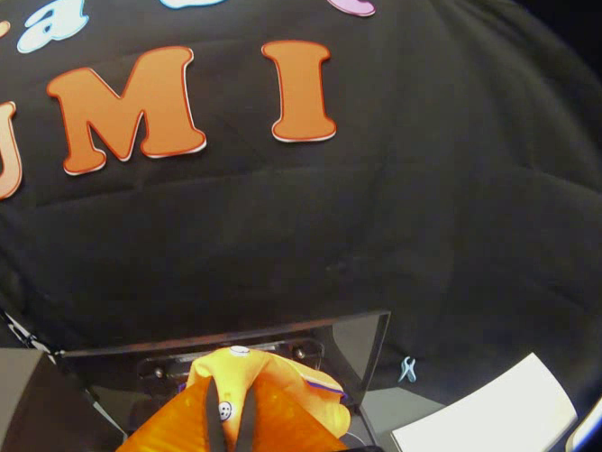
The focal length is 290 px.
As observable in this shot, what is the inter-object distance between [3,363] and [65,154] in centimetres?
59.5

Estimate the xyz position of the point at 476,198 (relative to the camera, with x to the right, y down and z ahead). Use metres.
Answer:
(0.620, -0.124, 0.865)

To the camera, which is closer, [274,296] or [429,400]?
[274,296]

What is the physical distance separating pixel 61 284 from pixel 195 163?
2.062 feet

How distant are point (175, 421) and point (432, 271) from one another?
1017 millimetres

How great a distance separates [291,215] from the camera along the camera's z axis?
0.781 metres

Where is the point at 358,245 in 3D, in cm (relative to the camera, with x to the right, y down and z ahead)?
(17.7, 6.5, 87.7)

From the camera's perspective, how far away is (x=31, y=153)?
48.3 cm

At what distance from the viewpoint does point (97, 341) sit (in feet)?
2.703

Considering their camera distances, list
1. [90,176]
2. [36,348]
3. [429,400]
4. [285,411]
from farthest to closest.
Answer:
[429,400] > [36,348] > [90,176] > [285,411]

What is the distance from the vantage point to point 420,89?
0.737 m

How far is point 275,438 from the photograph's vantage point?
0.076 m

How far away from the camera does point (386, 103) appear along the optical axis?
72.8 centimetres

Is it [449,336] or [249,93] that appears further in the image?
[449,336]

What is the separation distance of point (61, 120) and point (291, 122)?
0.579m

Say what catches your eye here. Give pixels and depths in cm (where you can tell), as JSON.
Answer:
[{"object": "raised lid", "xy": [359, 345]}, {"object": "small round white badge", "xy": [224, 410], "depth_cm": 9.4}, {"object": "orange garment", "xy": [296, 412], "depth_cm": 9.6}]

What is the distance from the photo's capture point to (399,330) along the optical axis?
105.8 centimetres

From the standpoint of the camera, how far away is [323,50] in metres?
0.627
